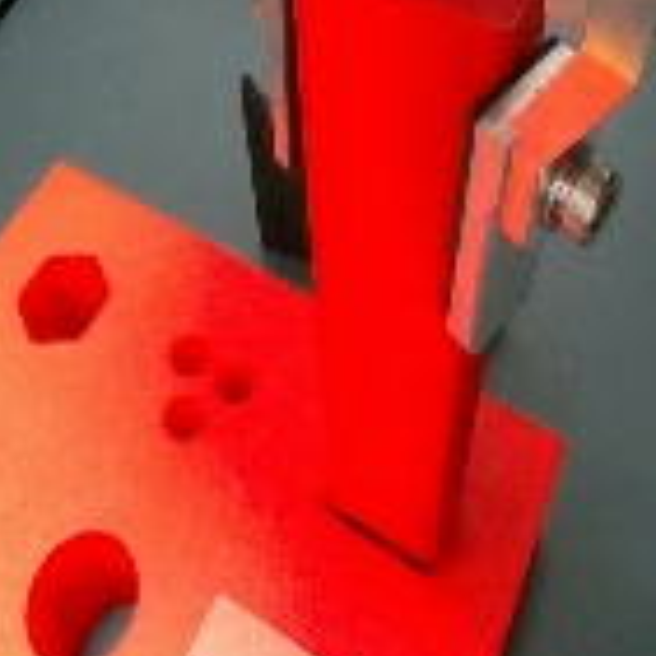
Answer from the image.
Find the difference in distance from the camera, pixel (11, 127) versus pixel (44, 528). In centimeters, please.
Answer: ~16.4 centimeters.
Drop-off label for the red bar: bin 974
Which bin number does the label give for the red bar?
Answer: The label says the red bar goes in bin 974.
which is deeper pixel (211, 328) or pixel (160, 104)
Answer: Pixel (160, 104).
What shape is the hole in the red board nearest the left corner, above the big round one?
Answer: Hexagonal
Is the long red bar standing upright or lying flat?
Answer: Upright
What distance separates the red board at (48, 458) from the camera? In centimeters, please.
Answer: ~25.5 centimeters.
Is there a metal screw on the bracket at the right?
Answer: Yes, there is.
